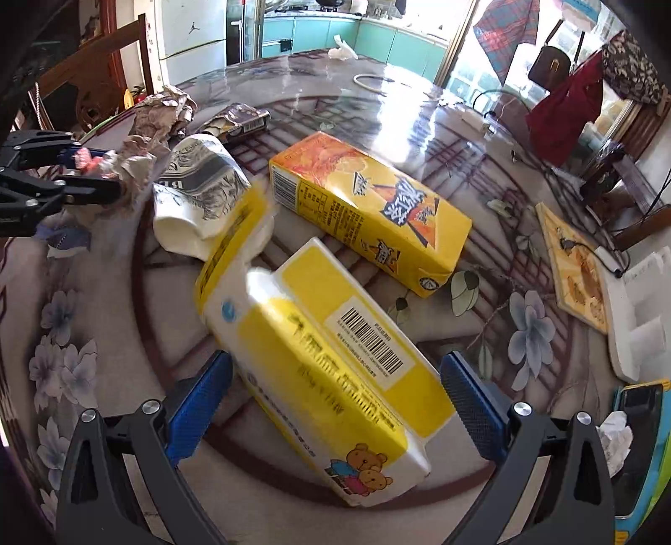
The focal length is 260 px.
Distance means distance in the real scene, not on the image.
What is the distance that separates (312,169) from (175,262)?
0.109m

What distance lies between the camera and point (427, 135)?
0.274 meters

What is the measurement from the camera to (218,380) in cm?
9.6

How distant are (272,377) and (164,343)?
8.3 centimetres

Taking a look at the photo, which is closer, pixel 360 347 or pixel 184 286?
pixel 360 347

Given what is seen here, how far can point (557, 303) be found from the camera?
0.614ft

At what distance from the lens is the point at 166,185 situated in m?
0.124

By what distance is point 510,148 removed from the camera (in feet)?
1.071

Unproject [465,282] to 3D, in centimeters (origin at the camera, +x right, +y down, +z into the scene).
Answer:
(9.7, 0.0, 17.7)

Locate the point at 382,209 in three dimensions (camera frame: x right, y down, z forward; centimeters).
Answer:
(2.7, -4.2, 14.2)

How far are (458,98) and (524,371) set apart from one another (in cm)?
51.7

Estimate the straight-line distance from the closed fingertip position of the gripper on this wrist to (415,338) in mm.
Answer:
53

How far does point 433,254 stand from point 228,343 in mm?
112

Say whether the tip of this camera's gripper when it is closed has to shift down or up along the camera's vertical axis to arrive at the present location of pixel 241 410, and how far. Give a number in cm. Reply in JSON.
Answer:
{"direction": "down", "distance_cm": 3.1}

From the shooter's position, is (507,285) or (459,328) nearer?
(459,328)

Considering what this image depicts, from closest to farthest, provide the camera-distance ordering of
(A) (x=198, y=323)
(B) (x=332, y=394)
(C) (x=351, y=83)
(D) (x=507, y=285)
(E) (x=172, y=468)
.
1. (E) (x=172, y=468)
2. (B) (x=332, y=394)
3. (A) (x=198, y=323)
4. (D) (x=507, y=285)
5. (C) (x=351, y=83)

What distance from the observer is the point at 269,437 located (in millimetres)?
114

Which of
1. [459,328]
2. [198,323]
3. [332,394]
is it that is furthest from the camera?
[459,328]

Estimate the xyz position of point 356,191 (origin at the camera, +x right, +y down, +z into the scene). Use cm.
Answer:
(1.2, -5.4, 14.8)

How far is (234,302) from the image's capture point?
10.0 centimetres

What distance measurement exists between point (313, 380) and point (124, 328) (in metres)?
0.132

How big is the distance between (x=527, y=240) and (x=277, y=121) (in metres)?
0.300

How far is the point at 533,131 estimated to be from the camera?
22.33 inches

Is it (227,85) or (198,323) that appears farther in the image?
(227,85)

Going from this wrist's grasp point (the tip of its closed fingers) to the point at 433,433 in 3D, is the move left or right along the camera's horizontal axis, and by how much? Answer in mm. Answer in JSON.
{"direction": "right", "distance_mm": 45}

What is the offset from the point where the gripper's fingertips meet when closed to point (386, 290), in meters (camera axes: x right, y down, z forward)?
(0.031, -0.032, 0.034)

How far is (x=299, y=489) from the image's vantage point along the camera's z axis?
10.2cm
